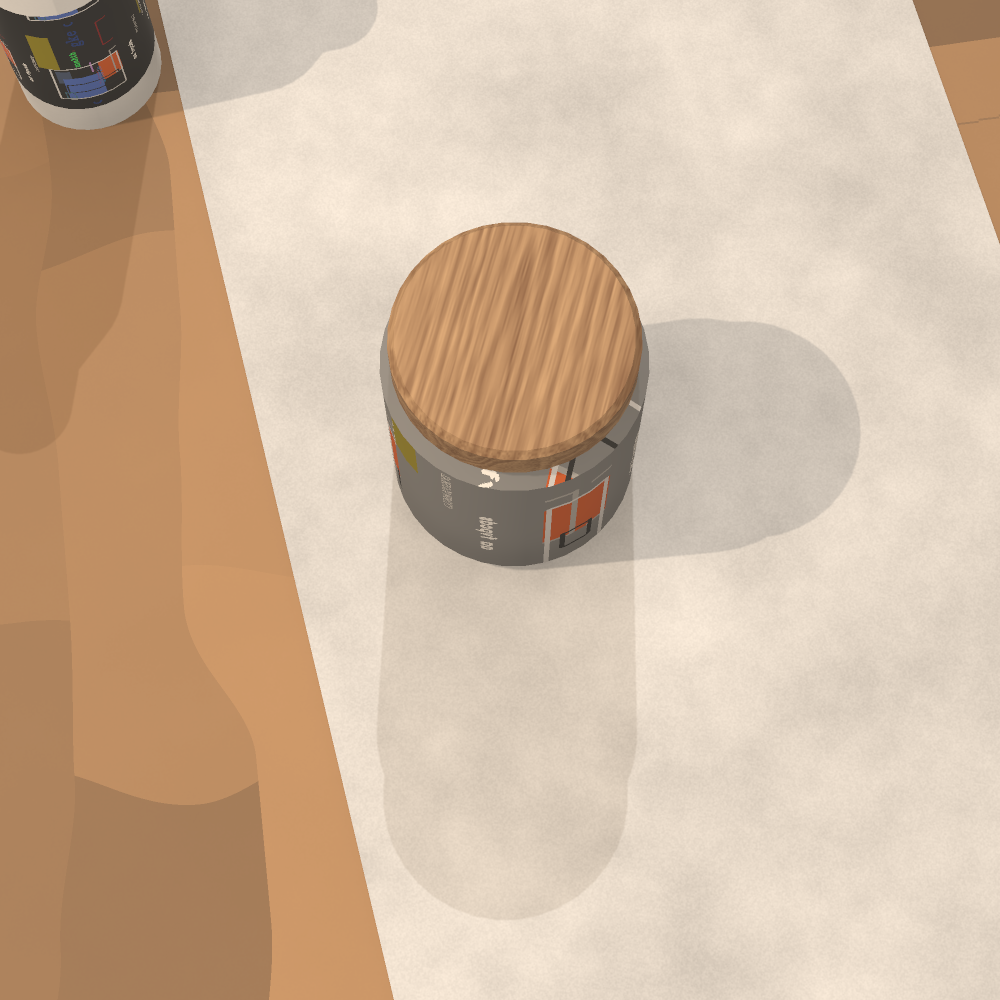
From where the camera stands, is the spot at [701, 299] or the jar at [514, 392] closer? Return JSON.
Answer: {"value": "jar at [514, 392]"}
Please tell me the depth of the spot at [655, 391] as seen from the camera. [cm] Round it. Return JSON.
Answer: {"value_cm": 69}
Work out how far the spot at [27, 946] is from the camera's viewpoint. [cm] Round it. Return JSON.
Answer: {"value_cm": 64}
